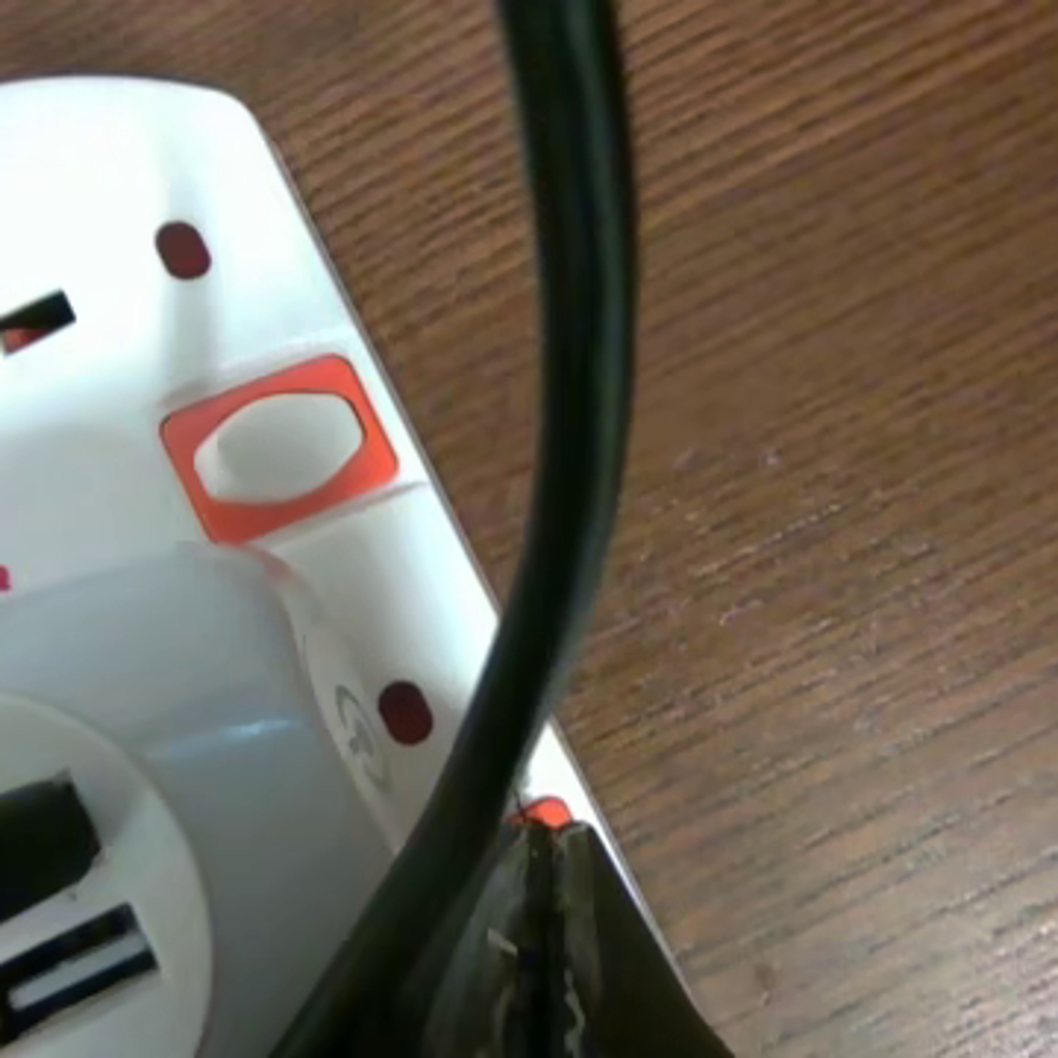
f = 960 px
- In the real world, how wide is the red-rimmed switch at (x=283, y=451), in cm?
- 1.5 cm
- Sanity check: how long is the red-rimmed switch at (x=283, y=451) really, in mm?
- 21 mm
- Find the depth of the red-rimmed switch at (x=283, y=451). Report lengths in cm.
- 10.1 cm
